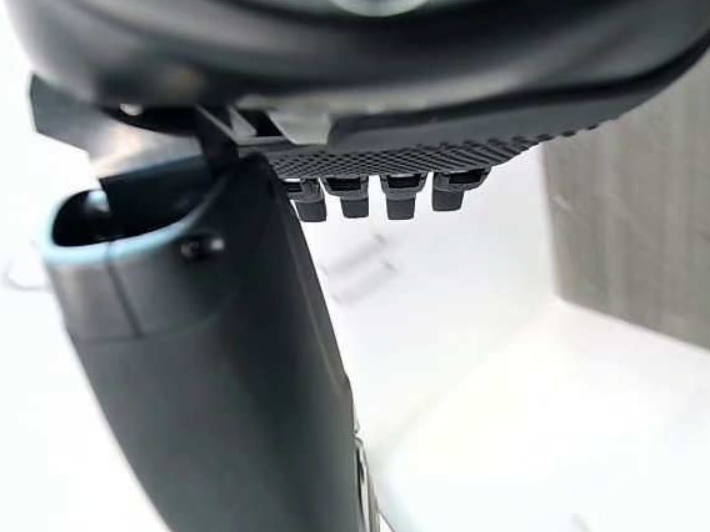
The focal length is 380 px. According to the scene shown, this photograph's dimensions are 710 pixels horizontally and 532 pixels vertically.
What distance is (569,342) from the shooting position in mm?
904

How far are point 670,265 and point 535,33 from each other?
3.355ft

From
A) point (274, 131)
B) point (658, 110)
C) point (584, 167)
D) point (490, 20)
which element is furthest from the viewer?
point (584, 167)

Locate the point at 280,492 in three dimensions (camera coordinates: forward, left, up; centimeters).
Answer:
(6.0, 1.1, -3.5)

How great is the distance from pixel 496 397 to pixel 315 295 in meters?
0.892

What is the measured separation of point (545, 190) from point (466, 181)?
2.858 ft

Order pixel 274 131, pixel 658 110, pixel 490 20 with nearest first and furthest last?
pixel 490 20 < pixel 274 131 < pixel 658 110

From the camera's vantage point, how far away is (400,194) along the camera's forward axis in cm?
13.5

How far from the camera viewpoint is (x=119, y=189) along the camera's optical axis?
0.161 ft

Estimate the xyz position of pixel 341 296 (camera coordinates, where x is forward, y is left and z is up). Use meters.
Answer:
(0.688, 0.023, -0.057)

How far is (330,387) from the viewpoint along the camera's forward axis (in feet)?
0.231

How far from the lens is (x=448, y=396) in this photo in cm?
88.5

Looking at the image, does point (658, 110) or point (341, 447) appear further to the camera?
point (658, 110)

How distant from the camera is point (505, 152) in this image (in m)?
0.079

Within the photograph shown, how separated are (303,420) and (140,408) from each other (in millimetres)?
23

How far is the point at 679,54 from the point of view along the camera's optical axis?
4.7 cm

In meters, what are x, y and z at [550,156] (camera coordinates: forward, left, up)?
(0.858, -0.460, 0.256)

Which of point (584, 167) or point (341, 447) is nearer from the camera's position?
point (341, 447)

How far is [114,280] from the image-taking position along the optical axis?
0.043m

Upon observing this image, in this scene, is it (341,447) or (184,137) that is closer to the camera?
(184,137)

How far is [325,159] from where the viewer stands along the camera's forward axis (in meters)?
0.080

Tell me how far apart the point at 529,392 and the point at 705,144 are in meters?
0.595

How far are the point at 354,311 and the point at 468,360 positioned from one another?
0.354 metres
